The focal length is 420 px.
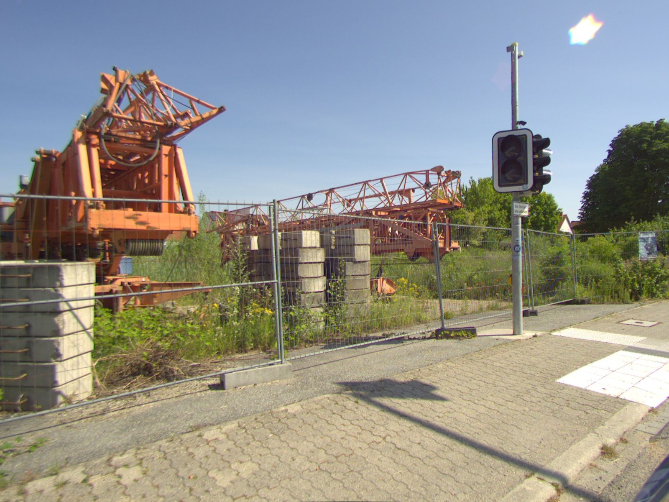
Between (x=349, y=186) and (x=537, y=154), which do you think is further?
(x=349, y=186)

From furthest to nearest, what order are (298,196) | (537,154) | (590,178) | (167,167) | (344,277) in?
1. (590,178)
2. (298,196)
3. (344,277)
4. (537,154)
5. (167,167)

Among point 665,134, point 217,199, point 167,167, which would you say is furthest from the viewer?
point 665,134

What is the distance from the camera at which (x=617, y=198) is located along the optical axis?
145 feet

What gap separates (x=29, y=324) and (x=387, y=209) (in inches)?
418

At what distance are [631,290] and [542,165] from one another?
270 inches

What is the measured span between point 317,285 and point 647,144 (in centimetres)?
4599

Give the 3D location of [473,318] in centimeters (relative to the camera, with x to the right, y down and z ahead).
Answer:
(320, 150, 945)

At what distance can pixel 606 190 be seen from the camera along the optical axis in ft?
147

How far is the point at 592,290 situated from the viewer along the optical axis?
11754 mm

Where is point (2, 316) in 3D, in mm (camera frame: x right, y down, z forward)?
(-3353, 638, 4355)

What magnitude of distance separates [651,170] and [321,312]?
45.3m

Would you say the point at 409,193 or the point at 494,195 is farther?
the point at 494,195

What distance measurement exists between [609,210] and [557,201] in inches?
824

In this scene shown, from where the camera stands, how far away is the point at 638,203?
40452mm

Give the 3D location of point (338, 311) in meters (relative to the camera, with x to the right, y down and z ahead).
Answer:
(0.09, 1.16, 8.34)

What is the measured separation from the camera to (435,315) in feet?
31.9

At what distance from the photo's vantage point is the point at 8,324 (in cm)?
435

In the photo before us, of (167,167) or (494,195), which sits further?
(494,195)

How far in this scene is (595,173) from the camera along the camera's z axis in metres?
55.2

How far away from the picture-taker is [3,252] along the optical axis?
9.38m

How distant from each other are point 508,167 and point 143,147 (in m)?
5.57

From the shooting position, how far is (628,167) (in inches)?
1650
